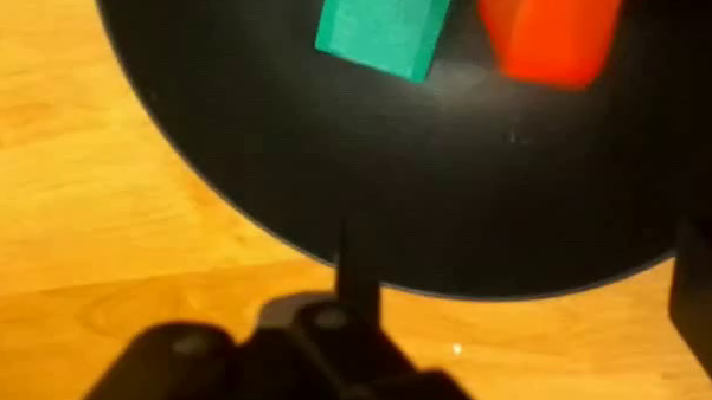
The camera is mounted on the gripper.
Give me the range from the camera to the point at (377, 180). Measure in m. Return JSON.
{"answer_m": 0.27}
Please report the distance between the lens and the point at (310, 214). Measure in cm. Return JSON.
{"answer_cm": 25}
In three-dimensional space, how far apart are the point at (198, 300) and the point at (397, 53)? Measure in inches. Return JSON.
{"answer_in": 8}
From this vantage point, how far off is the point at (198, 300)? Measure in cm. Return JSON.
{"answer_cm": 41}
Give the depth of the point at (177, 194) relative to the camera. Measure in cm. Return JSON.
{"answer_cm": 37}
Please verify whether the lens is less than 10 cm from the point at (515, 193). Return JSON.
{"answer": false}
